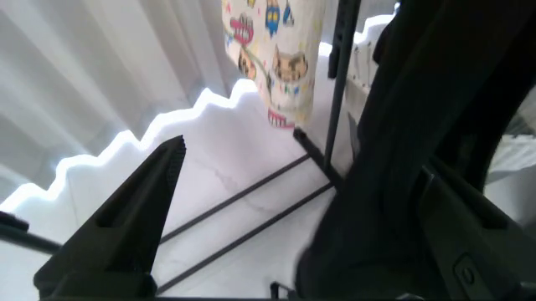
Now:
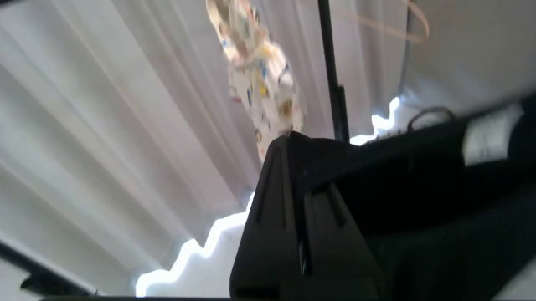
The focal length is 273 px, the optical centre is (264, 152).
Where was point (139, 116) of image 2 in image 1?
out of view
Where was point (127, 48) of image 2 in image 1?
out of view
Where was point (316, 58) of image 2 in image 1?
out of view
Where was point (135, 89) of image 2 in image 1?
out of view
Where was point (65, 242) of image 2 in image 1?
out of view
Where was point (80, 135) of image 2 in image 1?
out of view
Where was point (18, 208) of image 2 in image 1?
out of view
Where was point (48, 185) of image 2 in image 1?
out of view
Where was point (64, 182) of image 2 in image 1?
out of view
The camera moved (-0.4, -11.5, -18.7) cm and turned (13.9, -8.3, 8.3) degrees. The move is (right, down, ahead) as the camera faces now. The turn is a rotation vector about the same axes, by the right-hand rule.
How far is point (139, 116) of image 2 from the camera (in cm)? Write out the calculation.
Match in image 1: out of view, so can't triangulate
Depth by eye ≈ 111.7 cm
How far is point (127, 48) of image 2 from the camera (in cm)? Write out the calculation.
Match in image 1: out of view, so can't triangulate
Depth by eye ≈ 97.4 cm
